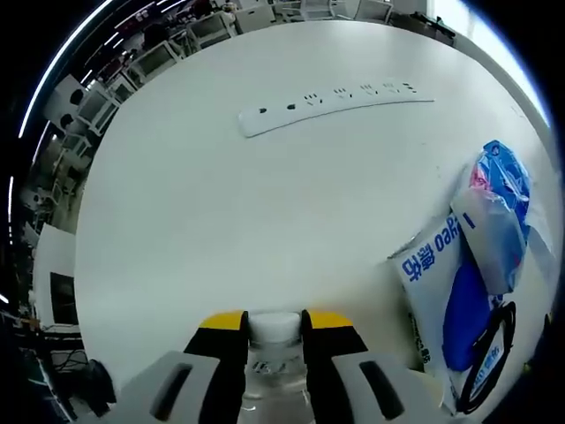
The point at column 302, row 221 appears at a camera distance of 14.8 centimetres.
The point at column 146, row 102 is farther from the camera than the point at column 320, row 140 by 15.1 centimetres.
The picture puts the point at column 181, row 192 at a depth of 18.3 centimetres.
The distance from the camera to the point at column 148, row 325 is 14.6 centimetres.
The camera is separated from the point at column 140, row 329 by 14.6 centimetres.
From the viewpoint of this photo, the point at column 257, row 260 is 14.6 centimetres away.
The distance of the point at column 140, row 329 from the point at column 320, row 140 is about 29.0 centimetres.
